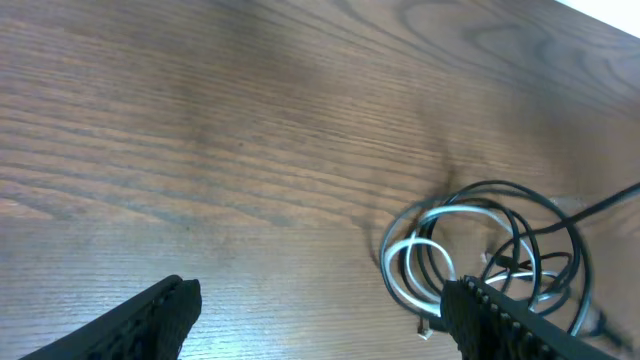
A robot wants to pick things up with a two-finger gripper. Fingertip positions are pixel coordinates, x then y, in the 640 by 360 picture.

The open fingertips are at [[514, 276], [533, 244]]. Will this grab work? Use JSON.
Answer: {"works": false, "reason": "too_narrow"}

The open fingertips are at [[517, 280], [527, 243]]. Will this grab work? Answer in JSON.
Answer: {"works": false, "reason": "too_narrow"}

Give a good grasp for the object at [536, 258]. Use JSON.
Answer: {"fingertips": [[515, 244], [529, 278]]}

